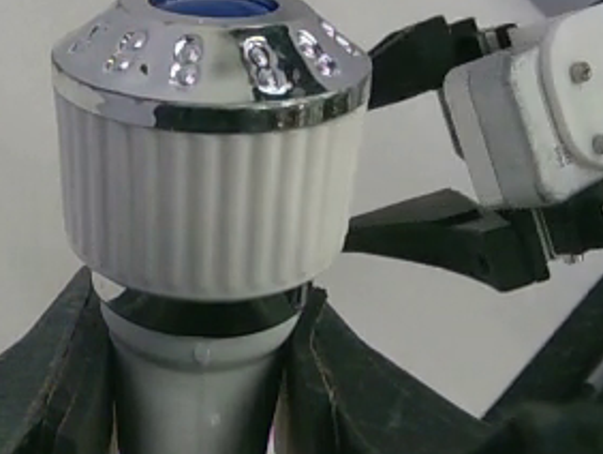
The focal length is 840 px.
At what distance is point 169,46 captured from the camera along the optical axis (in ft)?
0.289

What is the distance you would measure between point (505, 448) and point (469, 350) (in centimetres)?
52.3

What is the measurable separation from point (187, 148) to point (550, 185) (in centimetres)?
15.5

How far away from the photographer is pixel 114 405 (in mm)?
109

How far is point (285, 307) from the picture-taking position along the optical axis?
0.109 meters

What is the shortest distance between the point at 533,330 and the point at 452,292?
0.066 m

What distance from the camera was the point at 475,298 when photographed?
1.890ft

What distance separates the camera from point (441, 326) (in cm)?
54.8

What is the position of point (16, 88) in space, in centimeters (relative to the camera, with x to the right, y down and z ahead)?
(-16.7, -8.1, 47.4)

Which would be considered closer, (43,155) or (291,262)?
(291,262)

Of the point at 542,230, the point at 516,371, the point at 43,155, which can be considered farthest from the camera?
the point at 516,371

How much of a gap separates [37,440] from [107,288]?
35 millimetres

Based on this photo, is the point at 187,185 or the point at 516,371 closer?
the point at 187,185

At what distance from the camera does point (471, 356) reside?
0.548 m

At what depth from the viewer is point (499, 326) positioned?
0.573m

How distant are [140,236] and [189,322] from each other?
0.014 meters

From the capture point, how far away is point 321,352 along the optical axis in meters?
0.103

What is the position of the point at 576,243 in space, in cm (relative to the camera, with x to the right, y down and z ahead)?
(8.2, 0.4, 26.1)

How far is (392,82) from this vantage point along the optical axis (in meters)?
0.304

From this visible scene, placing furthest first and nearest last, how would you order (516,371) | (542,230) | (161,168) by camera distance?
(516,371) > (542,230) > (161,168)

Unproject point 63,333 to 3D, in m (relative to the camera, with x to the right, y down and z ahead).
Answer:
(-0.031, 0.014, 0.106)

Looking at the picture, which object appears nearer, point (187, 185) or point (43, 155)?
point (187, 185)
